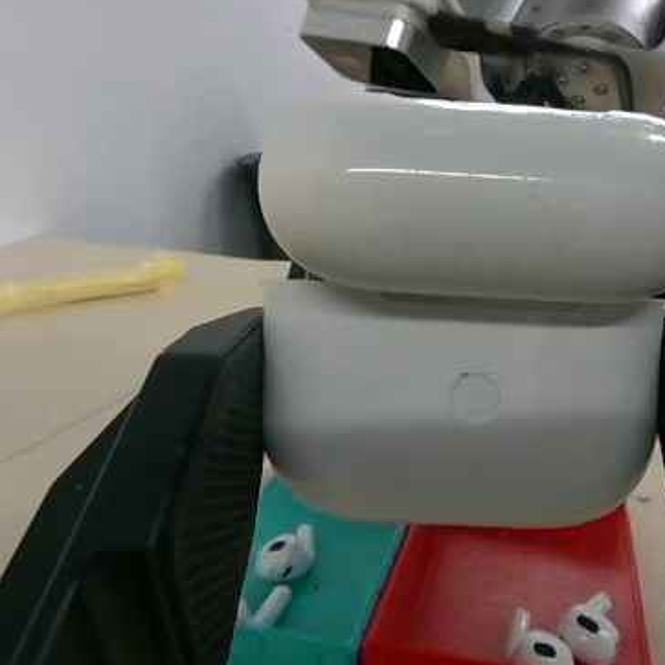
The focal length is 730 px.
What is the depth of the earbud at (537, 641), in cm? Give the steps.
Real span ~ 1.8 cm
Opposite edges: (509, 635), (568, 648)
Apparent span = sqrt((568 - 509)**2 + (648 - 635)**2) = 60 px
Depth = focal length * real span / apparent span = 730 * 1.8 / 60 = 21.9 cm
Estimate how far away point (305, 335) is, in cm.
8.9
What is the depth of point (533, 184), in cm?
8.0
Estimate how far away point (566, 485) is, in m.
0.089
